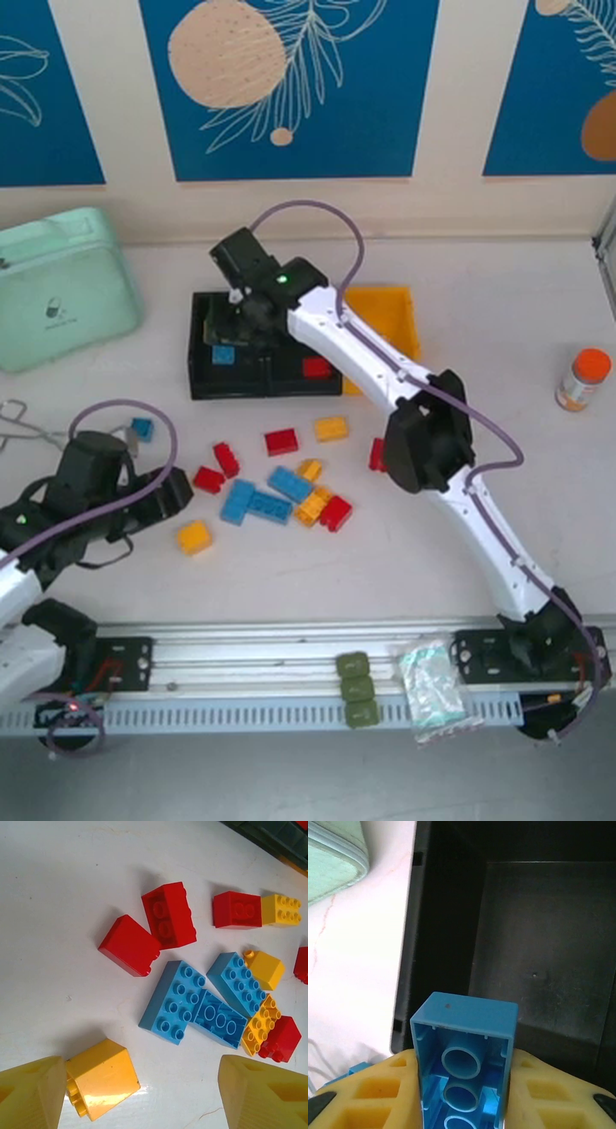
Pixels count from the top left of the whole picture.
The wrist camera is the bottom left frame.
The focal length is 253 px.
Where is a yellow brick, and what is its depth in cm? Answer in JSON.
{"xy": [102, 1078], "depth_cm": 15.8}
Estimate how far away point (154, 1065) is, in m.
0.216
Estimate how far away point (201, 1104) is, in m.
0.244
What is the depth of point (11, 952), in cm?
16.1
